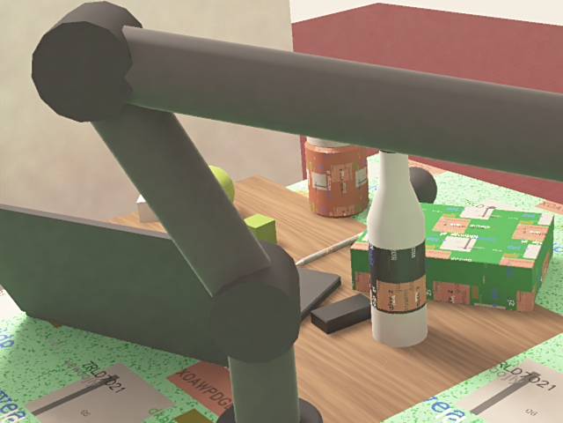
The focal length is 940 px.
Can you tell how far the bottle at (397, 256) is from the camera in cm? Just the number.
96.1
Could you estimate how far pixel (376, 322) is from the camera in cm? Just the number.
100.7
Estimate how far from the lens pixel (510, 81) is. I need it in cm. Just the number.
490.1
